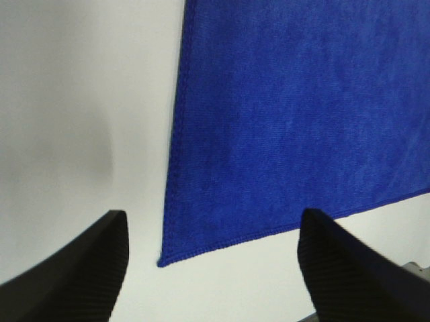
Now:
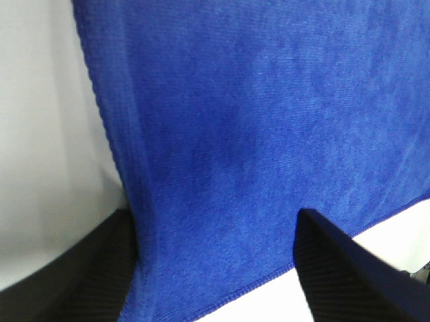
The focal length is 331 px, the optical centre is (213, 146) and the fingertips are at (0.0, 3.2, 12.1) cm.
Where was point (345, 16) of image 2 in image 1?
[359, 23]
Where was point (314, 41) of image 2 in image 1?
[337, 39]
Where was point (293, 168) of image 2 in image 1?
[320, 134]
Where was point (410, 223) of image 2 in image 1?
[416, 212]
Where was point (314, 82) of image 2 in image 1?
[336, 69]
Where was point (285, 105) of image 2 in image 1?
[315, 83]
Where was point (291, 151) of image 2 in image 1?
[319, 121]
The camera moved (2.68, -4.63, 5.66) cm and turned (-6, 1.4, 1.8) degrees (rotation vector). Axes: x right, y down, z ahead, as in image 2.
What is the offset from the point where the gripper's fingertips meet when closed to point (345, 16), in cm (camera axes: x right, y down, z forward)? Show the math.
Match in image 1: (359, 23)
Lens distortion: small
With the camera's turn undone = (359, 23) rotated by (6, -1.4, -1.8) degrees = (351, -21)
Parallax in y = -21 - 16 = -37 px
Pixels from centre = -21 - 146 = -167 px
Depth = (focal length * move down - pixels from centre * move ahead) / parallax = (331 * (-4.63) - (-167) * 5.66) / (-37) = (-1532.53 - (-945.22)) / (-37) = -587.31 / (-37) = 15.9 cm
Right of the camera = (x - centre x) * depth / focal length = (345 - 213) * 15.9 / 331 = 6.3 cm
Down from the camera = (y - centre y) * depth / focal length = (16 - 146) * 15.9 / 331 = -6.2 cm
Offset = (right, down, depth) - fingertips = (6.3, -6.2, 15.9) - (0.0, 3.2, 12.1) = (6.3, -9.4, 3.8) cm
Is that point where the fingertips would close? no
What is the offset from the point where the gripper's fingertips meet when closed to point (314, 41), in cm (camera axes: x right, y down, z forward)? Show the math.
Match in image 1: (337, 39)
Lens distortion: small
With the camera's turn undone = (337, 39) rotated by (6, -1.4, -1.8) degrees = (329, -4)
Parallax in y = -4 - 41 = -45 px
Pixels from centre = -4 - 146 = -150 px
Depth = (focal length * move down - pixels from centre * move ahead) / parallax = (331 * (-4.63) - (-150) * 5.66) / (-45) = (-1532.53 - (-849)) / (-45) = -683.53 / (-45) = 15.2 cm
Right of the camera = (x - centre x) * depth / focal length = (314 - 213) * 15.2 / 331 = 4.6 cm
Down from the camera = (y - centre y) * depth / focal length = (41 - 146) * 15.2 / 331 = -4.8 cm
Offset = (right, down, depth) - fingertips = (4.6, -4.8, 15.2) - (0.0, 3.2, 12.1) = (4.6, -8.0, 3.1) cm
Is that point where the fingertips would close? no
